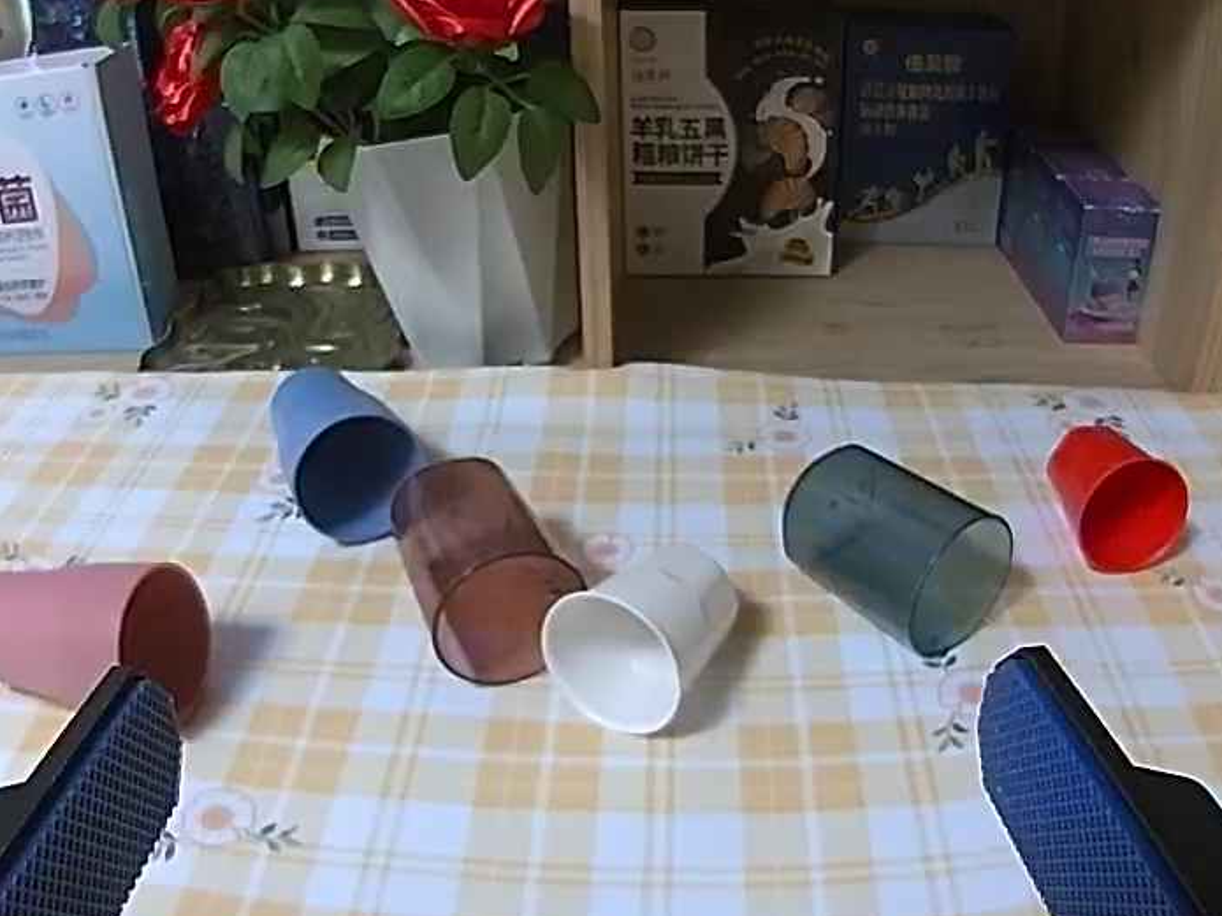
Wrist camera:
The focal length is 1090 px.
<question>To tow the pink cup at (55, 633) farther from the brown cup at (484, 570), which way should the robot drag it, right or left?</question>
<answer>Left.</answer>
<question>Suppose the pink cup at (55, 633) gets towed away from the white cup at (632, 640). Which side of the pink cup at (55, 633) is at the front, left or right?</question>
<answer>Left.</answer>
